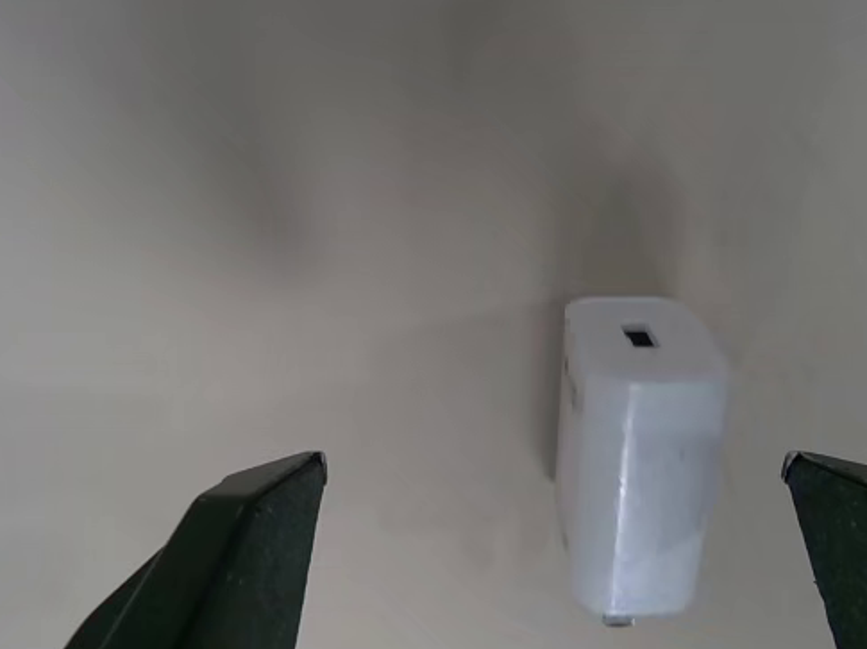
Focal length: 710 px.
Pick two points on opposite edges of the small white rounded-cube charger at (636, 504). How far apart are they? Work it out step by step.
True size ~ 5.9 cm
Opposite edges: (629, 624), (649, 297)
Apparent size = sqrt((649 - 629)**2 + (624 - 297)**2) = 328 px
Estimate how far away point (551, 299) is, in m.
0.13
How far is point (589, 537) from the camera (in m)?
0.12
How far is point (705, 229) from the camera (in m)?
0.13
